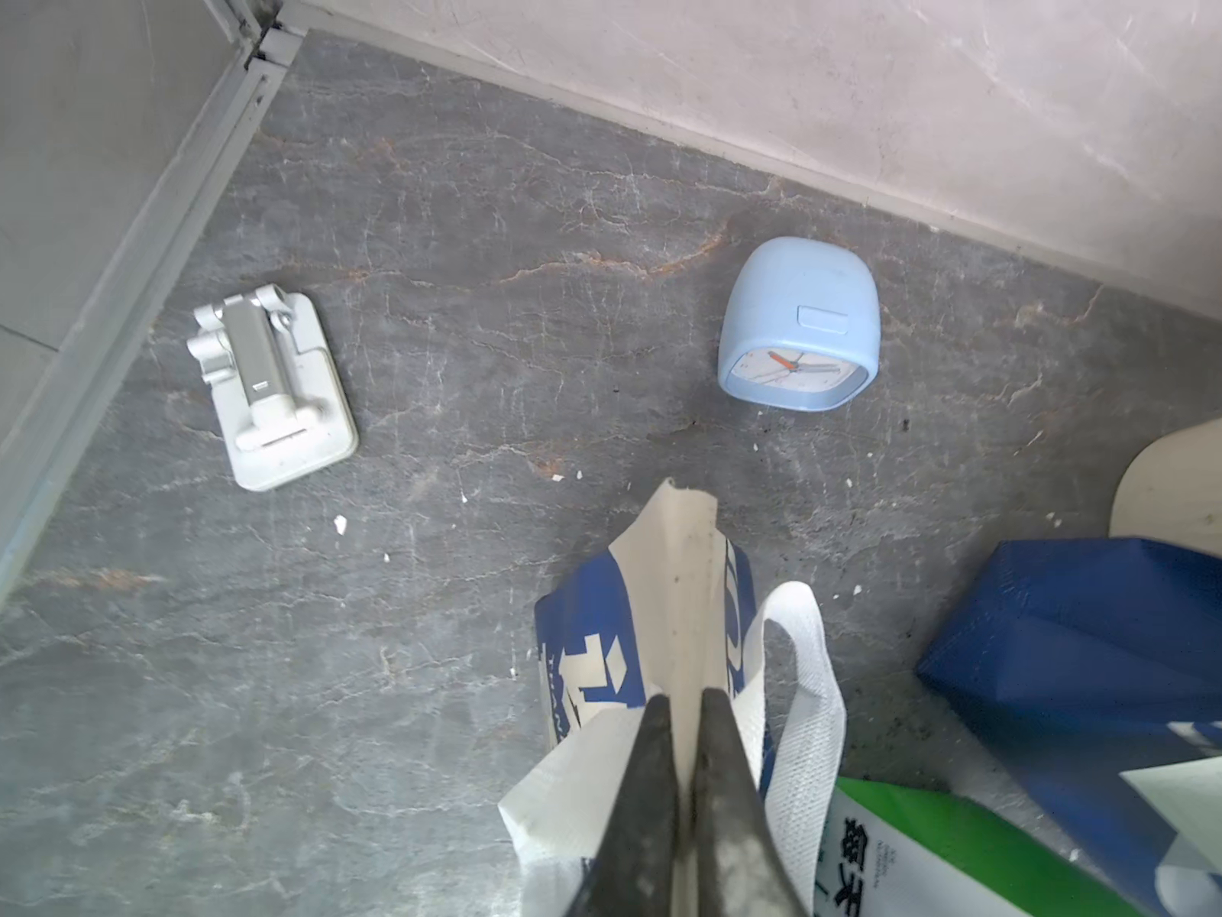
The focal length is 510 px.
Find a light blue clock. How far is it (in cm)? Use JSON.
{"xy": [803, 316], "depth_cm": 28.9}
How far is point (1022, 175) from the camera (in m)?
0.416
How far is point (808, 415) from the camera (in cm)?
38.0
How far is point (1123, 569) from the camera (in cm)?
26.8
